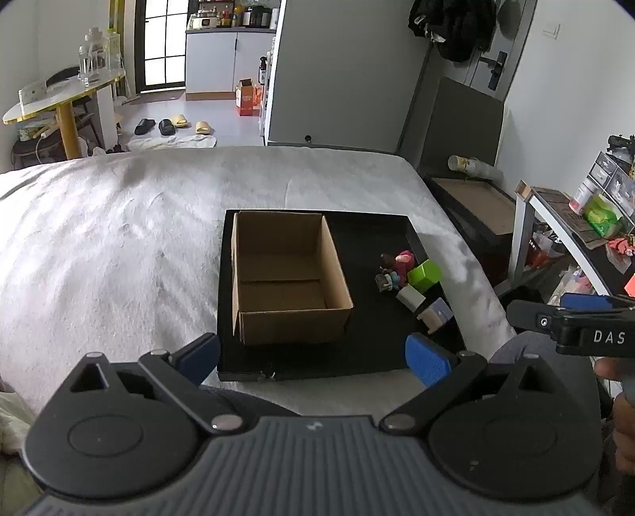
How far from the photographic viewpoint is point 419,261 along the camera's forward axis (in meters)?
0.607

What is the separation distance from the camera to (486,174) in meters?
1.032

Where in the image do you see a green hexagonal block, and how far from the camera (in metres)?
(426, 274), 0.521 metres

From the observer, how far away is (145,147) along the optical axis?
5.389 ft

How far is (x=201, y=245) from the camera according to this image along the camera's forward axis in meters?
0.545

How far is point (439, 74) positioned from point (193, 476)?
1939 millimetres

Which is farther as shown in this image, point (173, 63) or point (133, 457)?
point (173, 63)

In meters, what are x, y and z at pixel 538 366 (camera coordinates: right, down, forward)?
(0.072, 0.033, 0.071)

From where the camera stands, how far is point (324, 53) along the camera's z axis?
139.3 cm

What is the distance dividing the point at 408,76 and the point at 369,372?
184.4 cm

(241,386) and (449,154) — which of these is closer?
(241,386)

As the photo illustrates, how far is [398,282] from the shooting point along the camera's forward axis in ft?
1.750

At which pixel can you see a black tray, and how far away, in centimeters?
(373,238), 63.6 centimeters

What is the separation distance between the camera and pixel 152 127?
1894 millimetres

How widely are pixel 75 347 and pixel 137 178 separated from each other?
524 millimetres

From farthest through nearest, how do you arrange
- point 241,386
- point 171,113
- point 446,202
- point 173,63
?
point 173,63
point 171,113
point 446,202
point 241,386

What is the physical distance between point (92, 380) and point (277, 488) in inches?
2.76

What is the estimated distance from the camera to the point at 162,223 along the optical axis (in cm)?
58.1

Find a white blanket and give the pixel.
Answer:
(119,246)

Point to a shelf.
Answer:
(576, 234)

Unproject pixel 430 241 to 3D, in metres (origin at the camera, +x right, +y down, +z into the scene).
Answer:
(0.275, -0.058, 0.667)

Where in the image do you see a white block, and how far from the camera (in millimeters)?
[411, 299], 521 millimeters
